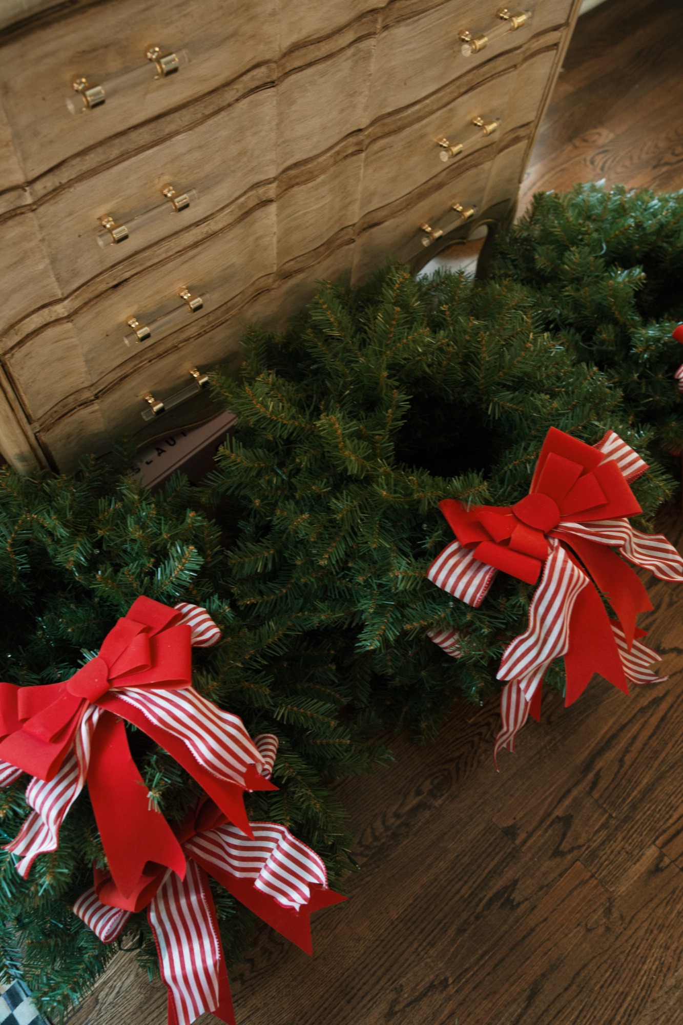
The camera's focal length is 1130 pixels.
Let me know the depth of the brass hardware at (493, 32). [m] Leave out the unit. 1.46
